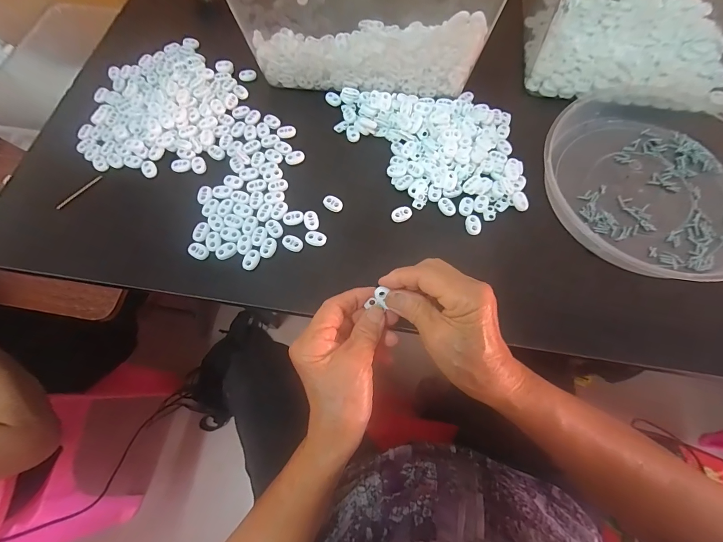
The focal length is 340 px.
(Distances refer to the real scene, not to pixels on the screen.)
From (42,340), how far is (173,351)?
14.29 inches

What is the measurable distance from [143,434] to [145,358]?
21.9 centimetres

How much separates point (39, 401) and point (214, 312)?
548mm

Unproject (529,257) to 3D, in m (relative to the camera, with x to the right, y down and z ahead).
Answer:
(0.182, -0.015, 0.365)

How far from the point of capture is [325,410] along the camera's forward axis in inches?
9.51

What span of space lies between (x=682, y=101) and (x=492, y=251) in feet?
1.00

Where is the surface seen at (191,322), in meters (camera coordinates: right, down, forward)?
(-0.502, 0.151, 0.990)

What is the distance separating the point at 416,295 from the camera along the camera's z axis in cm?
27.0

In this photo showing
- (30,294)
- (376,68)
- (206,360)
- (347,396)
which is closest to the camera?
(347,396)

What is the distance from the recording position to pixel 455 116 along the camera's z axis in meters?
0.40

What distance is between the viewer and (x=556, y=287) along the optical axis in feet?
1.19

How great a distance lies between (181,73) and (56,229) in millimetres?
246

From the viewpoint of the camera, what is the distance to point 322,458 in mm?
246

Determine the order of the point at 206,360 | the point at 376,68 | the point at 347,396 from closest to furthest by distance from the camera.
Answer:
the point at 347,396 → the point at 376,68 → the point at 206,360

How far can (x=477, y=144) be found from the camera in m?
0.39

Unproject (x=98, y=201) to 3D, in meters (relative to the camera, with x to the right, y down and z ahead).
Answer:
(-0.307, -0.082, 0.393)

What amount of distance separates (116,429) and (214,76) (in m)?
0.84

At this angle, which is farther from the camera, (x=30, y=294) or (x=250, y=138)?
(x=30, y=294)

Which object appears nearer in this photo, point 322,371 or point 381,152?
point 322,371

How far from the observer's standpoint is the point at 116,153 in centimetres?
40.0

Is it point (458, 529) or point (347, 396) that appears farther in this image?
point (458, 529)

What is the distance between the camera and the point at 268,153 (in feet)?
1.30

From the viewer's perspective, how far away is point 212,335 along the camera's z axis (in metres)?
1.07
